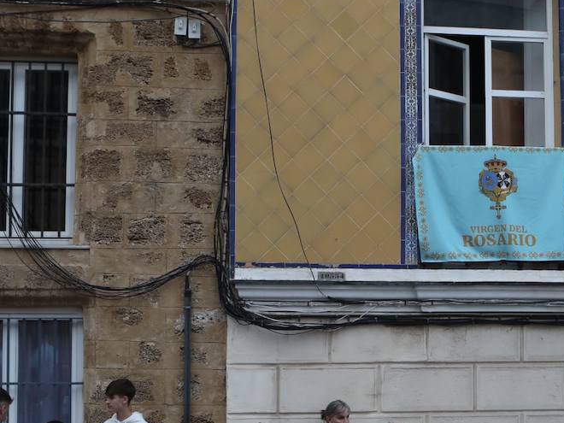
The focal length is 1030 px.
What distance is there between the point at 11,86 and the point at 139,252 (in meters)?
1.87

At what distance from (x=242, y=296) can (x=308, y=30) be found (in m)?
2.30

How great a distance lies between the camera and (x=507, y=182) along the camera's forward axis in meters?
8.71

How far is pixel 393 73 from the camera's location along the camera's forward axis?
881 centimetres

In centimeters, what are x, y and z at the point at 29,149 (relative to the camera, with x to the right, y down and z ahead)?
(-215, -53, 899)

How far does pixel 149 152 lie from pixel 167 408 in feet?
6.90

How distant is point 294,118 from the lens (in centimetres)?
868

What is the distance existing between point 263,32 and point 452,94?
1778 mm

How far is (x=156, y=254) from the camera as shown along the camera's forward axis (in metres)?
8.54

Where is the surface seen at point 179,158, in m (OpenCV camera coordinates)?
(-0.85, -0.43, 8.65)

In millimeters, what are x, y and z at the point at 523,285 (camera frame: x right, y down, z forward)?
(2011, 617, 8494)

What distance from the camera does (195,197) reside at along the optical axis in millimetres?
8600

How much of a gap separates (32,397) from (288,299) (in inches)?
90.4

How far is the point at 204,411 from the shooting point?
27.5 ft

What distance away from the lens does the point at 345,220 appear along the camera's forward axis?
8604mm

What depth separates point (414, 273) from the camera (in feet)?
27.7

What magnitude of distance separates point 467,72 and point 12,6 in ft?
12.9

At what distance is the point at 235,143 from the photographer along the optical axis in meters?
8.62
